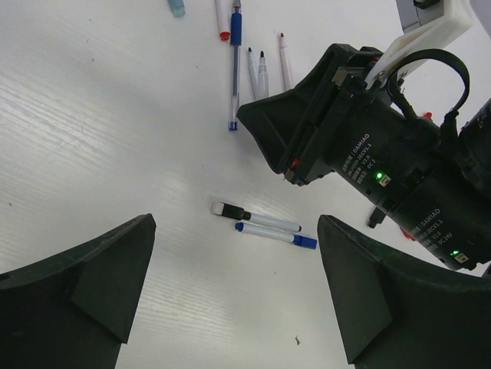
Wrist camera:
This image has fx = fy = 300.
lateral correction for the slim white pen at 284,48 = right by 46 millimetres
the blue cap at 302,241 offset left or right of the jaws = right by 68 millimetres
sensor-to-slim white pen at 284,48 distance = 323 millimetres
